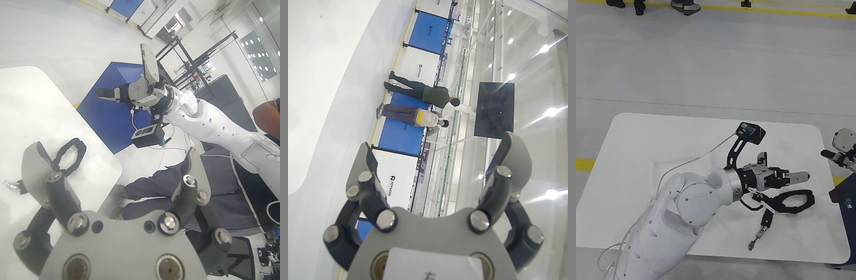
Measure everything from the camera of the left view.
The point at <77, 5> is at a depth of 2.47 m.
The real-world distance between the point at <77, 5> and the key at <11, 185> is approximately 3.96 m.
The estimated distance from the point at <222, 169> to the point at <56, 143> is 0.64 m.
